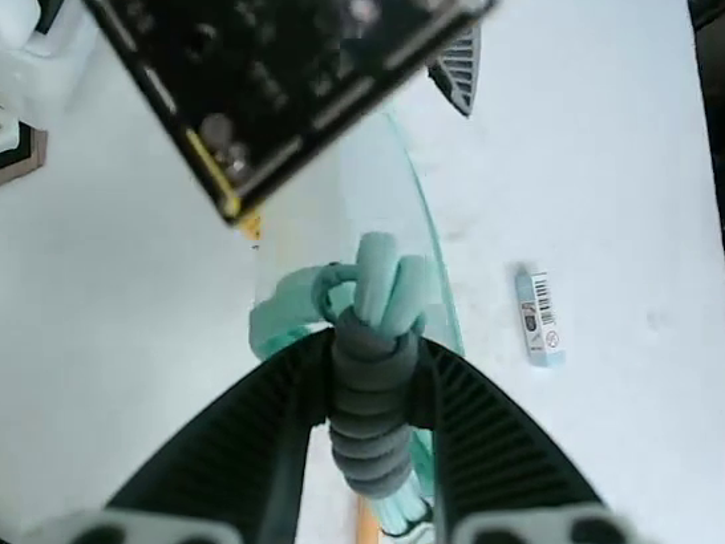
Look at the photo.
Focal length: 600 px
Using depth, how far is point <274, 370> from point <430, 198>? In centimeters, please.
24.8

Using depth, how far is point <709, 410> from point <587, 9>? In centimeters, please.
31.3

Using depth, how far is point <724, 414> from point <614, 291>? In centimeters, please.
14.1

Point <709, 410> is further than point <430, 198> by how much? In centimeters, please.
8.4

